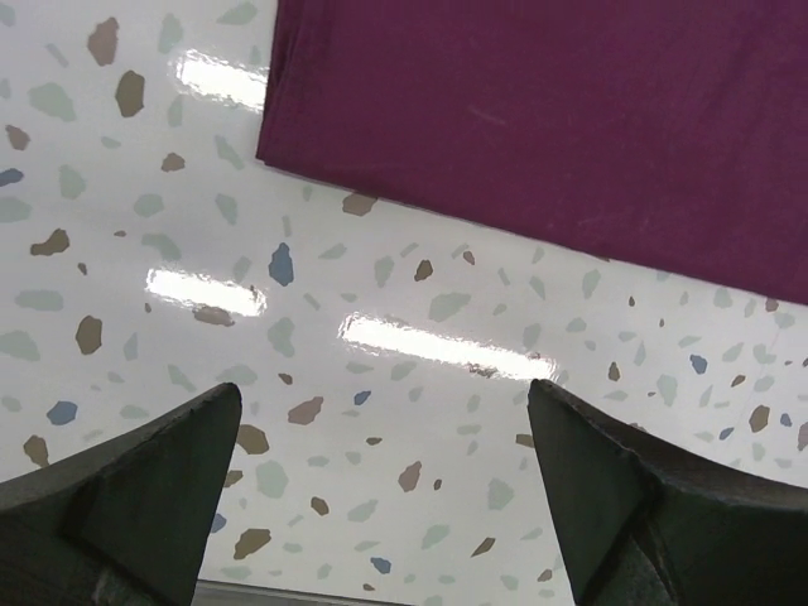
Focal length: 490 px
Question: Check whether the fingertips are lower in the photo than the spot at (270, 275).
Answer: Yes.

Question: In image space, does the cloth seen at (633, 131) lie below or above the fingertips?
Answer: Above.

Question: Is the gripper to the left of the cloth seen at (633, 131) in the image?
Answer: Yes

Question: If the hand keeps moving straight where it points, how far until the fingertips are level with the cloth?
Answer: Approx. 0.161 m.

